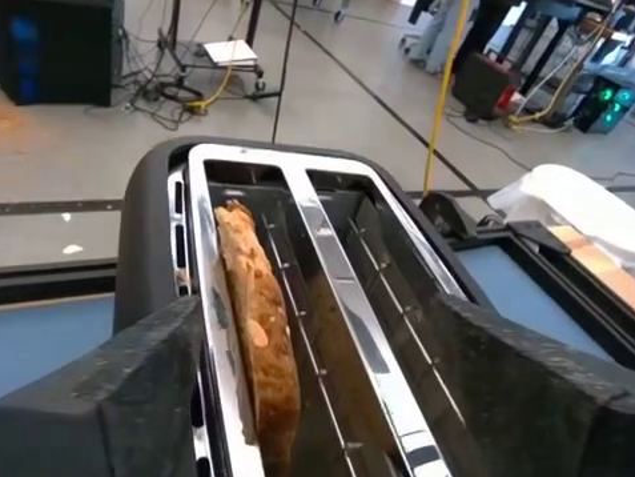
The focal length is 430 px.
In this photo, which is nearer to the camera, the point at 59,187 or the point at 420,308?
the point at 420,308

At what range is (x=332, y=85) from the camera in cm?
328.9

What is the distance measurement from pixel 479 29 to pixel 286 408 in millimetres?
4261

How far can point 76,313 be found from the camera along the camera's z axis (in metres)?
0.296

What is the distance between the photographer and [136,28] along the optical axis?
2.831 m

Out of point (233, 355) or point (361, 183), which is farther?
point (361, 183)

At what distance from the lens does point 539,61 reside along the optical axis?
3858 millimetres

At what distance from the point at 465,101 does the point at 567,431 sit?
402.8 cm

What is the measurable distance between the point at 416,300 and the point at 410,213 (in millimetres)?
53

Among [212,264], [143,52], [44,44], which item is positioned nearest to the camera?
[212,264]

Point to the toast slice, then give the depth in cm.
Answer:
(254,320), 11.4 cm

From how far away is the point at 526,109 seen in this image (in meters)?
3.924

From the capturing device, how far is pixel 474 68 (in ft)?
11.985

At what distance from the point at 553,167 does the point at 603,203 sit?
19.6 centimetres

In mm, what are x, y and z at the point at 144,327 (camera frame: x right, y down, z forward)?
(-35, 18, 84)

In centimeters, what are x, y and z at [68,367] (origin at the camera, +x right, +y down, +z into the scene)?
(-4.0, 2.1, 6.6)

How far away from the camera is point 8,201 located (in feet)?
4.733

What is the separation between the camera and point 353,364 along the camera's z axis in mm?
123
